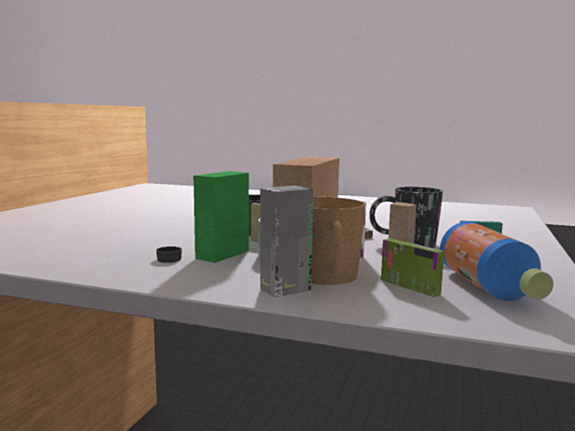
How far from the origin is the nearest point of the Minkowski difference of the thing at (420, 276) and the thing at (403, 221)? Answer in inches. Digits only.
4.8
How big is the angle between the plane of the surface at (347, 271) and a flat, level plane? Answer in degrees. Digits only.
85
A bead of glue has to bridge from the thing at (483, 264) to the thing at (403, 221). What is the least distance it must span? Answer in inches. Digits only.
3.4
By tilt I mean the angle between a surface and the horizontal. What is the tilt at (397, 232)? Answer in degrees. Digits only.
90
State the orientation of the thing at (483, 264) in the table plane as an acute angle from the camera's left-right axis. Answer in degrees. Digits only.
82
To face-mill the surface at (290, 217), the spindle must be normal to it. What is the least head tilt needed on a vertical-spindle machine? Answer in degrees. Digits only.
90
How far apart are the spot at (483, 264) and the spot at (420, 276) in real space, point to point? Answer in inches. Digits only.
2.9
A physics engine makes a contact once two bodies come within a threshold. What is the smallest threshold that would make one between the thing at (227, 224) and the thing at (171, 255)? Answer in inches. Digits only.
0.7
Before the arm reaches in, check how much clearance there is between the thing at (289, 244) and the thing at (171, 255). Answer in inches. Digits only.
6.6
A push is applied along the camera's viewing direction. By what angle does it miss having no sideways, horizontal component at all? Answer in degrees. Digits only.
79
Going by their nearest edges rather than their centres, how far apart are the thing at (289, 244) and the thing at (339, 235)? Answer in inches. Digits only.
0.2
